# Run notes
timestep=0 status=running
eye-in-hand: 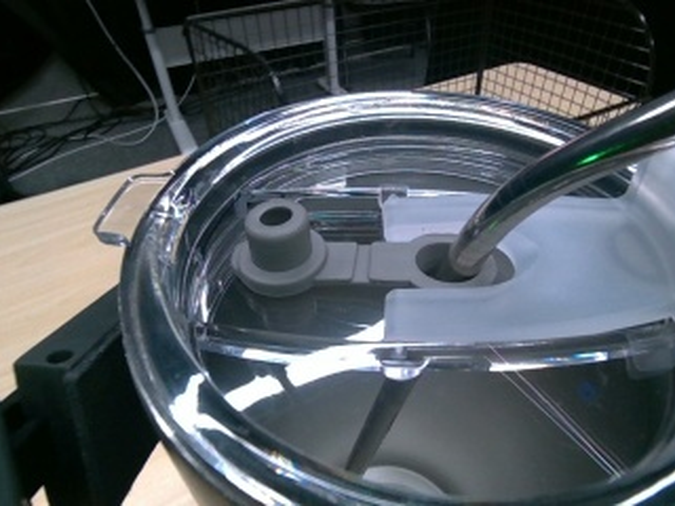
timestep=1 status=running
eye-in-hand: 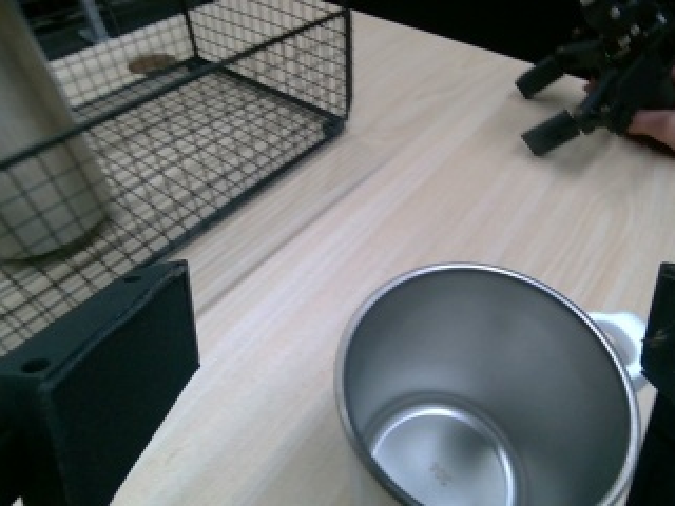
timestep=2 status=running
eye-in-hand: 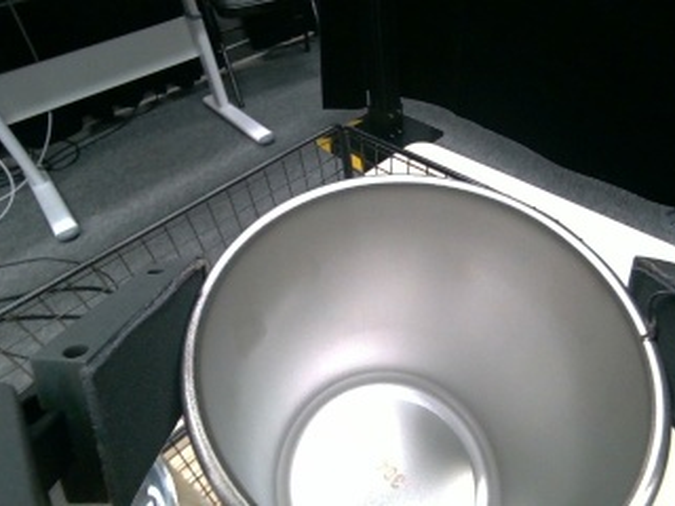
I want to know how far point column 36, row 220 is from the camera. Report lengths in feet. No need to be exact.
5
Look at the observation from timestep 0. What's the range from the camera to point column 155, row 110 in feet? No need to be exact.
7
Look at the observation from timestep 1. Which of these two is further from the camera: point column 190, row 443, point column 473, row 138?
point column 473, row 138
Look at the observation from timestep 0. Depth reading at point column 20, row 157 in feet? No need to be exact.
6
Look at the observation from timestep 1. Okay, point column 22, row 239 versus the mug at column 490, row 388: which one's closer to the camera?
mug at column 490, row 388
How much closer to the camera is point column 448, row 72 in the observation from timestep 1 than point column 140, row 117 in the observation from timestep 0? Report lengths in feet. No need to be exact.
6
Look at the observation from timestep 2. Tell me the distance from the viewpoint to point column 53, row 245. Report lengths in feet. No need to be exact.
5
